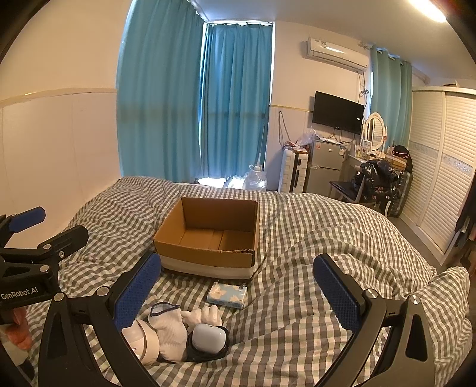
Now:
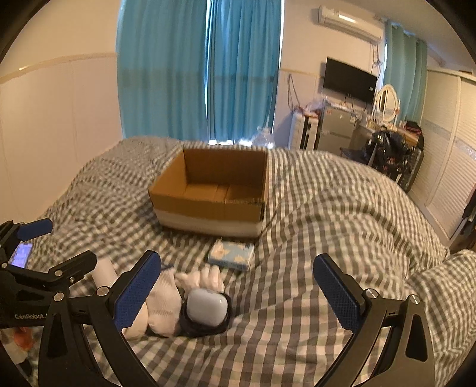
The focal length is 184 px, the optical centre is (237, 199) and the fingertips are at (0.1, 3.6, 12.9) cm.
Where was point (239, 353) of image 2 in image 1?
[236, 372]
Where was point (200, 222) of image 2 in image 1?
[198, 267]
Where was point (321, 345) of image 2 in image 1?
[301, 364]
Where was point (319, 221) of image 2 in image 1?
[303, 264]
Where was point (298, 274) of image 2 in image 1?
[283, 311]
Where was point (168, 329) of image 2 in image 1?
[176, 356]
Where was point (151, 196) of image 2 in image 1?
[155, 243]
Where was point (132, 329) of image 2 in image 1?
[146, 356]
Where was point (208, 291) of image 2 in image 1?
[209, 326]
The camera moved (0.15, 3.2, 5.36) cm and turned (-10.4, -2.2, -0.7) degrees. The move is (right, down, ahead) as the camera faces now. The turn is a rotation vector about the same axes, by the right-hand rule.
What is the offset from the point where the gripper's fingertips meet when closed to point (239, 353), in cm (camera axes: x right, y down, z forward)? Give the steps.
Match in image 1: (236, 372)
Lens distortion: too large to triangulate
Estimated depth ≈ 13.0 cm
Right of the camera ≈ 0.1 cm
Down from the camera ≈ 14.8 cm
Offset = (right, down, depth) − fingertips = (0.1, 14.8, 13.0) − (0.1, 3.6, 12.9) = (0.0, 11.2, 0.1) cm
Would the fingertips close on that exact spot? no
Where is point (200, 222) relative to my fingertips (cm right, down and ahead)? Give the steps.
Match in image 1: (198, 267)
Lens distortion: small
Without the rotation = (198, 267) rotated by (10.4, 2.2, 0.7) degrees = (206, 230)
Shift in y = 230 − 222 = 8 px, too small to triangulate
Estimated depth ≈ 34.0 cm
Right of the camera ≈ -7.1 cm
Down from the camera ≈ 4.4 cm
Offset = (right, down, depth) − fingertips = (-7.1, 4.4, 34.0) − (0.1, 3.6, 12.9) = (-7.2, 0.8, 21.1) cm
Would the fingertips close on that exact spot? no
